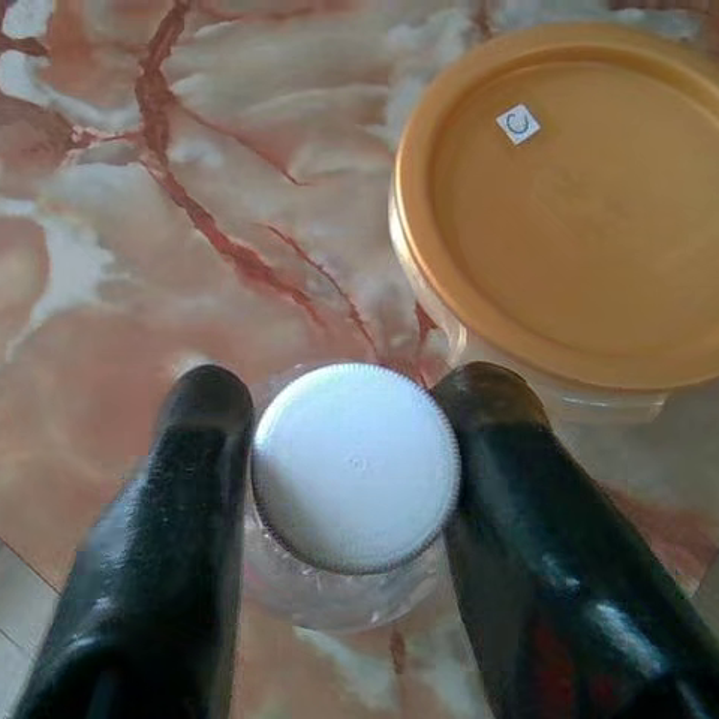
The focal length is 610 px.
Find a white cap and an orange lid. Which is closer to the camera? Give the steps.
White cap: pixel (354, 442), depth ≈ 8.4 cm
Orange lid: pixel (583, 165), depth ≈ 20.1 cm
Depths: 8.4 < 20.1
Answer: white cap
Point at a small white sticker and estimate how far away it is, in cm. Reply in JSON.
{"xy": [517, 120], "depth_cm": 20.4}
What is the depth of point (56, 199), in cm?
25.6
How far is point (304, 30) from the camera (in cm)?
28.6
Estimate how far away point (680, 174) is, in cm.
20.0
